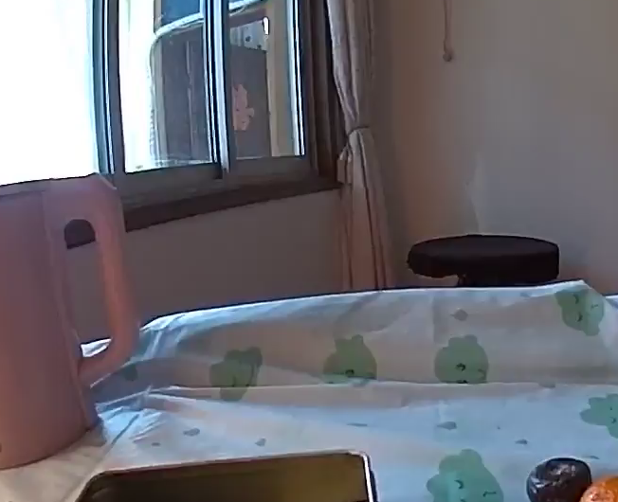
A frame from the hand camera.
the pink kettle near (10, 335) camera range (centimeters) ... 41
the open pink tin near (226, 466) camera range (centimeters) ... 28
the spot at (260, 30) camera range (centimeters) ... 230
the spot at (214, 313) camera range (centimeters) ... 54
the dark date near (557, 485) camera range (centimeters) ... 26
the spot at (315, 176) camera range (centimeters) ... 246
